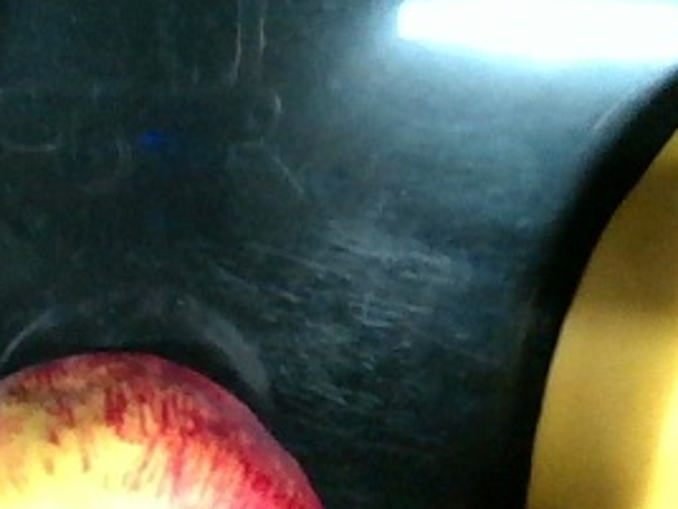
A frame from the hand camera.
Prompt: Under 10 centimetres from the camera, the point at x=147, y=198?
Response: no

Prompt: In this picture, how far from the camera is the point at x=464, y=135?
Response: Estimated at 19.9 centimetres.

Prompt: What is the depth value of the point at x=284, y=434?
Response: Roughly 20.0 centimetres.

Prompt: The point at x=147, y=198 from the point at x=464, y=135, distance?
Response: About 6.3 centimetres.

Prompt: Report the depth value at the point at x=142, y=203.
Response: The camera is 18.9 centimetres from the point at x=142, y=203.

